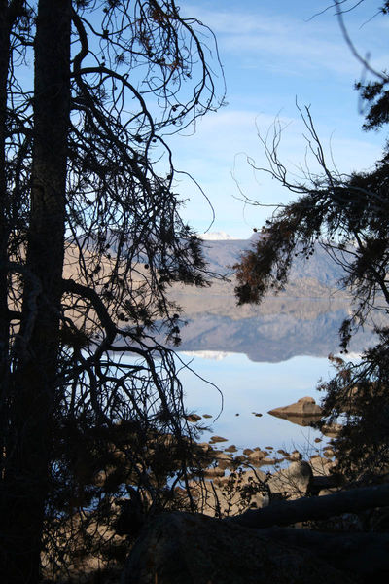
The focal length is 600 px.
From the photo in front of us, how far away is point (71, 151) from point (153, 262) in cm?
131

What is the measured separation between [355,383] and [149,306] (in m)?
3.60

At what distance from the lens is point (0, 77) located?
5.38 metres

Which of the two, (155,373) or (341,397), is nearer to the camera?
(155,373)

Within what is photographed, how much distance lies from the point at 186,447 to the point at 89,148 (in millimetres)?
2860

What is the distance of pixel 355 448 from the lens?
725cm

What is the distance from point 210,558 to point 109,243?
129 inches

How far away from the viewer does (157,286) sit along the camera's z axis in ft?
18.6

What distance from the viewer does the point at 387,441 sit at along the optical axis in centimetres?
679

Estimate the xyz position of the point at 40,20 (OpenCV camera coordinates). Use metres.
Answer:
(-1.44, -2.54, 5.61)

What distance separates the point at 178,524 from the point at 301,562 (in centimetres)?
66

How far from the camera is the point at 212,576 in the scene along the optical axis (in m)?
2.86

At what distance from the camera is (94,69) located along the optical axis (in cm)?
574

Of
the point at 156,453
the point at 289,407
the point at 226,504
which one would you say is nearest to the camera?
the point at 156,453

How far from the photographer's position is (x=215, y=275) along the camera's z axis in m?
5.50

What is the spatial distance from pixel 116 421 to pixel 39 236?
175cm

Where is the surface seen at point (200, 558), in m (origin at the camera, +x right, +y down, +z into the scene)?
(0.03, 1.29, 2.90)

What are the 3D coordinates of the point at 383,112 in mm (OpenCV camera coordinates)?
(2520, -2390, 7969)

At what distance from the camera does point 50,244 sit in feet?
17.6

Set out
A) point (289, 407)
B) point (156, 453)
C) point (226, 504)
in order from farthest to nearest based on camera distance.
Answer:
point (289, 407)
point (226, 504)
point (156, 453)

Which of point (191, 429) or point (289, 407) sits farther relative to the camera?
point (289, 407)

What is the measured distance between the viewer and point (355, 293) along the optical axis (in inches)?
334

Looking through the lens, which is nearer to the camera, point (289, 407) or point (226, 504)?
point (226, 504)
